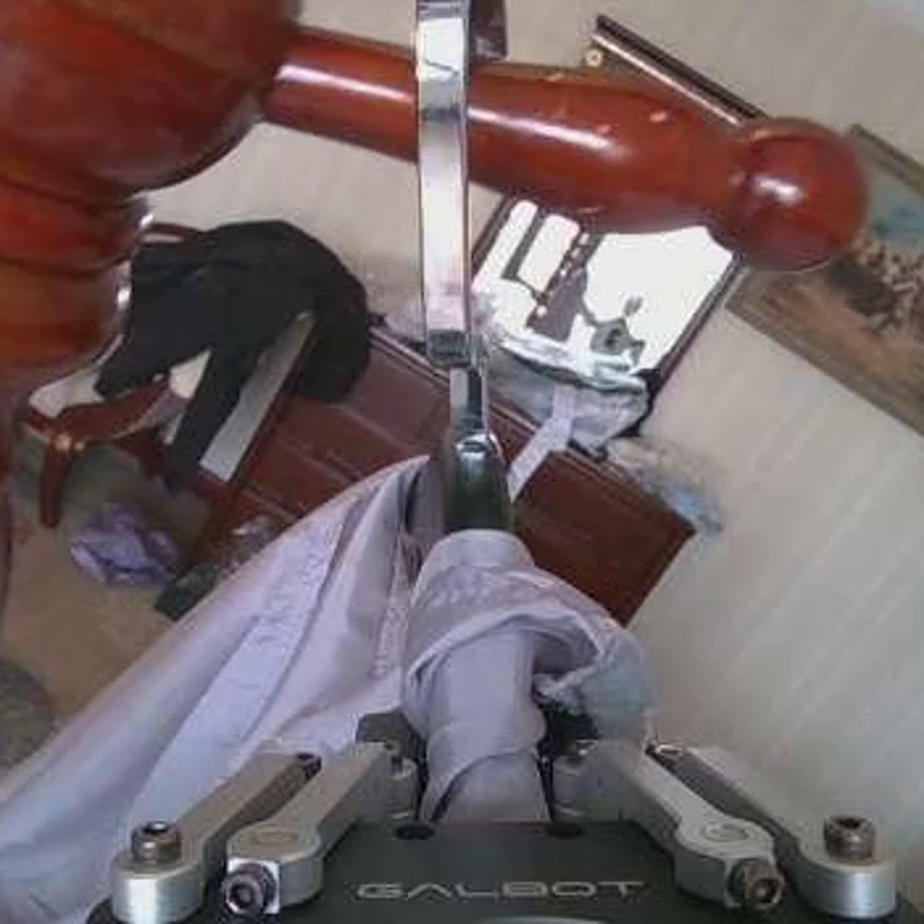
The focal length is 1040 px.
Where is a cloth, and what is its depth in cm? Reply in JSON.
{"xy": [225, 290], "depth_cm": 254.5}
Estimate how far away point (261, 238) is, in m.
2.665
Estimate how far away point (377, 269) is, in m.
2.937
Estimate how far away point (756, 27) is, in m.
2.934
